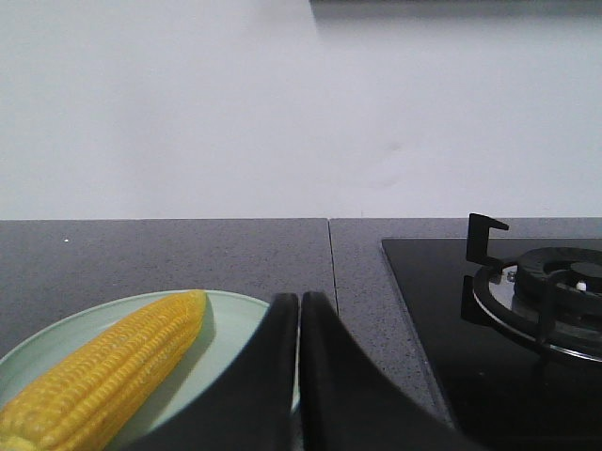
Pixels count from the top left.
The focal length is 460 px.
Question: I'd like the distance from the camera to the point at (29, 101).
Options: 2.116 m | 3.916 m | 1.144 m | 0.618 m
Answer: 0.618 m

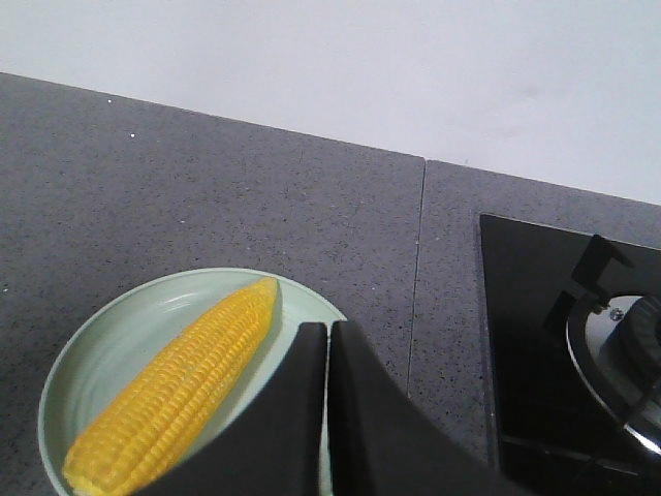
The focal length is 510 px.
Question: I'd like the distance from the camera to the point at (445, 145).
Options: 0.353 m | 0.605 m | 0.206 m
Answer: 0.605 m

